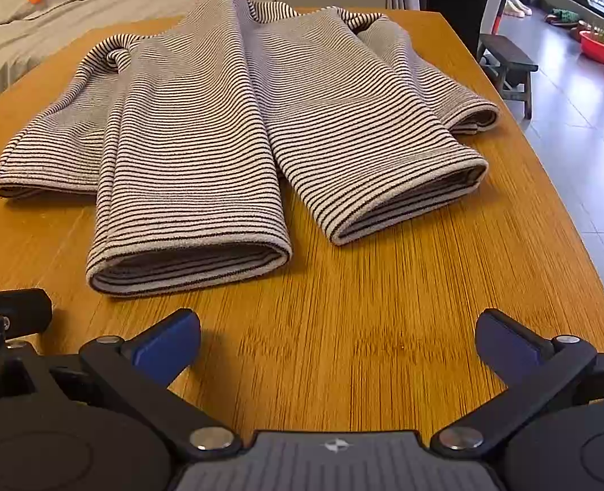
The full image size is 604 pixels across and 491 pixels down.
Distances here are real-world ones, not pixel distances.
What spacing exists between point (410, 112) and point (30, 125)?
0.848ft

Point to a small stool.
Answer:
(507, 57)

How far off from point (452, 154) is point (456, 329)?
90 mm

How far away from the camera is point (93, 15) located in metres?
0.949

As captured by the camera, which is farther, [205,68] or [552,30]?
[552,30]

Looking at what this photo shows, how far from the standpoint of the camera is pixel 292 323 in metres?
0.164

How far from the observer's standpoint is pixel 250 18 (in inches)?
14.90

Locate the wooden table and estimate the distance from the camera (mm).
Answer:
(388,312), 164 mm

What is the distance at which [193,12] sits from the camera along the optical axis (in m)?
0.362

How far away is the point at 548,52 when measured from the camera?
6.365 feet

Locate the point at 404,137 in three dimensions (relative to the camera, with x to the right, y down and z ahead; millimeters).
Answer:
(55, -58, 218)

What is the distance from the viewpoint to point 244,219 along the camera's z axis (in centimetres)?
17.7

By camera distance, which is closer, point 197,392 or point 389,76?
point 197,392

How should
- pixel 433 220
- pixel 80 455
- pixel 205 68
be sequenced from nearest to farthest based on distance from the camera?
1. pixel 80 455
2. pixel 433 220
3. pixel 205 68

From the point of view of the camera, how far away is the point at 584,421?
5.2cm

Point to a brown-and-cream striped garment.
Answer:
(240, 125)

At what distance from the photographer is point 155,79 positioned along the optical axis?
0.294 meters

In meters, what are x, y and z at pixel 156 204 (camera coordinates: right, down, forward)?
(-0.067, -0.018, 0.187)

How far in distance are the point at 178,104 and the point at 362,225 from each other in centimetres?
16.1

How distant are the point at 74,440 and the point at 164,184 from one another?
0.168 meters
